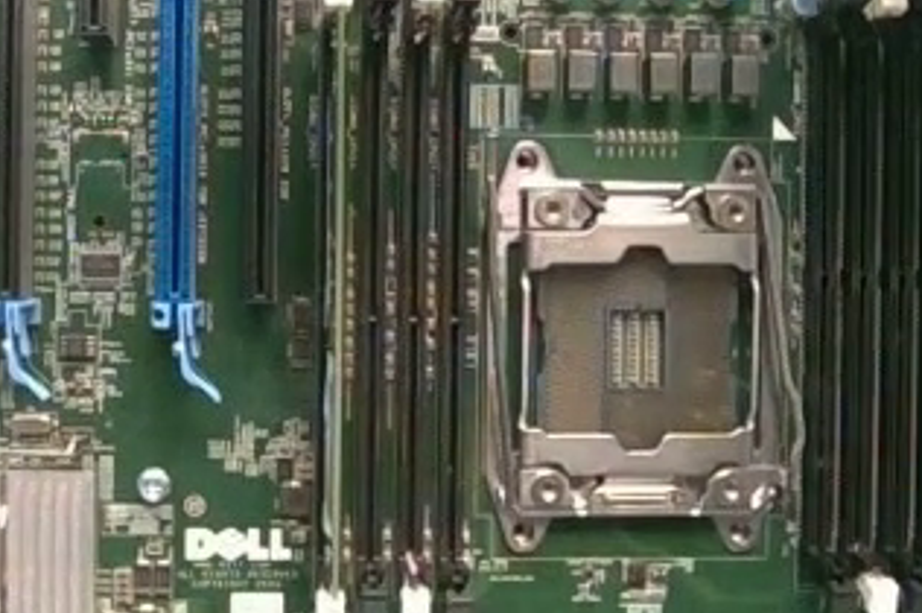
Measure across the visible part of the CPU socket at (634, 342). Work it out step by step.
Actual size ~ 8.6 cm
Edge pixels: (634, 182), (634, 518)
Apparent size = 518 - 182 = 336 px
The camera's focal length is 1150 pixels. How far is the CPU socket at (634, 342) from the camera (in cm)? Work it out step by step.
Distance from the camera = focal length * actual size / apparent size = 1150 * 8.6 / 336 = 29.4 cm
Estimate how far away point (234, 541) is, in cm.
29.3
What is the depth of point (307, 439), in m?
0.294
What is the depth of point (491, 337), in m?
0.293
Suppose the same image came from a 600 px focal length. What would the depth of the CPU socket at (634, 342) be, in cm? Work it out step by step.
Distance from the camera = focal length * actual size / apparent size = 600 * 8.6 / 336 = 15.4 cm
